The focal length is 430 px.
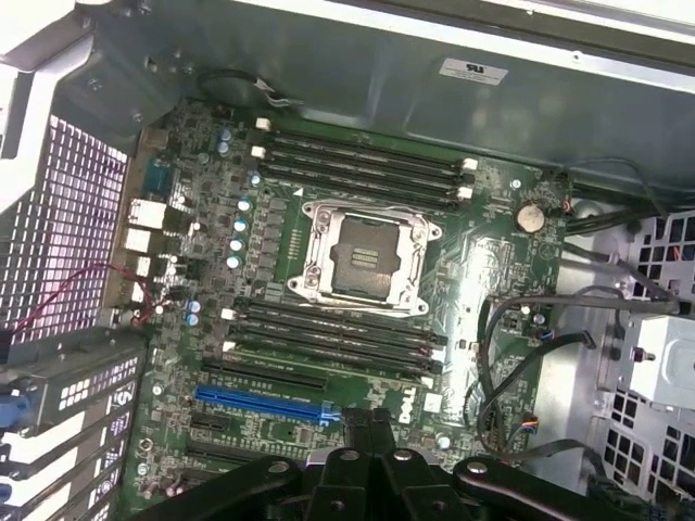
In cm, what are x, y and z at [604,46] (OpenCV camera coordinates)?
(10.2, -8.7, 16.7)

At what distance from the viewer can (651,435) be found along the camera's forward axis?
11.18 inches

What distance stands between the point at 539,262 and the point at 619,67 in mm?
169

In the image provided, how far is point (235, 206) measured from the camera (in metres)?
0.310

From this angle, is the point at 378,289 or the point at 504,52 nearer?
the point at 504,52

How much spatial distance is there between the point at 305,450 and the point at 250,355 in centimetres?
8.0

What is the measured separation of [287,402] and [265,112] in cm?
21.0

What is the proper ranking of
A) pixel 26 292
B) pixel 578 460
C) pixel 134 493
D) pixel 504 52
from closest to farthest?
pixel 504 52
pixel 26 292
pixel 134 493
pixel 578 460

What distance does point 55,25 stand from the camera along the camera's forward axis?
0.543 ft

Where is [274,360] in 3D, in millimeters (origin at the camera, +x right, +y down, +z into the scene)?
(-52, 69, 308)

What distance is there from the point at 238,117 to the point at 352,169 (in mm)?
92

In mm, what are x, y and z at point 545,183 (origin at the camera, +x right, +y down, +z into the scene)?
(148, -61, 316)

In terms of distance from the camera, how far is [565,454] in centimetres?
32.9

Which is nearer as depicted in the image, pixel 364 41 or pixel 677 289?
pixel 364 41

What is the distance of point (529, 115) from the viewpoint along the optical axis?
0.236 meters

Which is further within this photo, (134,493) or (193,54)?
(134,493)

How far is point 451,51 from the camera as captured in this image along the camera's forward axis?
0.182 m

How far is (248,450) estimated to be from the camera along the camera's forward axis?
30.7cm

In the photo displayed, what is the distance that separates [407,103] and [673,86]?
0.130 meters

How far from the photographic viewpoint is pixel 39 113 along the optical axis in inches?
6.91

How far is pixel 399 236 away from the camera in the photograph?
1.015ft

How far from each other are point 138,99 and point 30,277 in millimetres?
108

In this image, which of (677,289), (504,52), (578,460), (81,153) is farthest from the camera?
(578,460)
